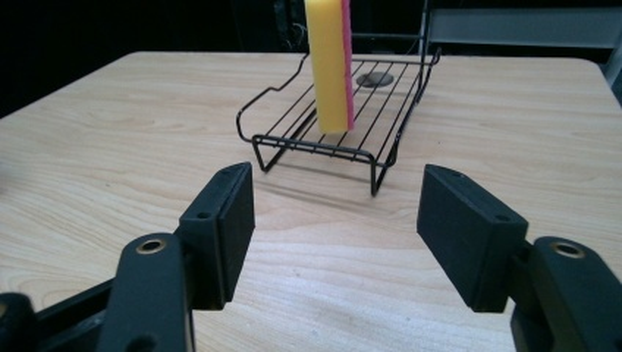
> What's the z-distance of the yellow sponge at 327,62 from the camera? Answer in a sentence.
The range from the camera to the yellow sponge at 327,62 is 23.5 centimetres.
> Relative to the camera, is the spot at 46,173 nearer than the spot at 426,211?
no
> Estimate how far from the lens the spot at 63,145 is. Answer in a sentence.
The spot at 63,145 sits 40.4 centimetres from the camera.
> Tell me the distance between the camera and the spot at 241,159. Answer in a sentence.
The distance from the camera to the spot at 241,159 is 32.7 centimetres.
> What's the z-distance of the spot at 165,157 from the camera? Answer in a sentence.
Seen from the camera, the spot at 165,157 lies at a depth of 35.0 centimetres.
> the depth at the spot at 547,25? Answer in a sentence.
From the viewpoint of this photo, the spot at 547,25 is 128.7 centimetres away.
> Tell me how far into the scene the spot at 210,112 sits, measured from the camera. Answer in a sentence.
The spot at 210,112 has a depth from the camera of 41.6 centimetres.
